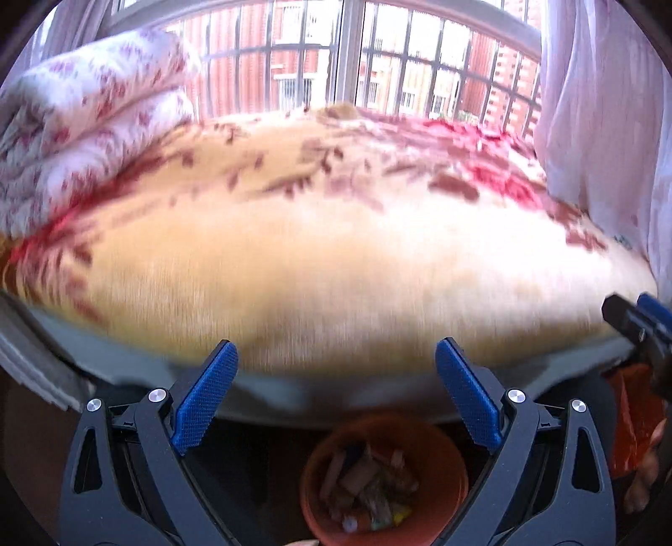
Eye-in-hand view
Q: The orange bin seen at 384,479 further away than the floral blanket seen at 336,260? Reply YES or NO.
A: YES
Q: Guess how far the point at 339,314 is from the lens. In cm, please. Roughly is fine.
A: Around 16cm
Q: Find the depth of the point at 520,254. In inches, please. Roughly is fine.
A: Around 9in
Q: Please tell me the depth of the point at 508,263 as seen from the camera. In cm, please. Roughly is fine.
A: Around 20cm
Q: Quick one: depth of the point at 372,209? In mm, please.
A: Around 261mm
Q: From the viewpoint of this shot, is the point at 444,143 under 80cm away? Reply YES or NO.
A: YES
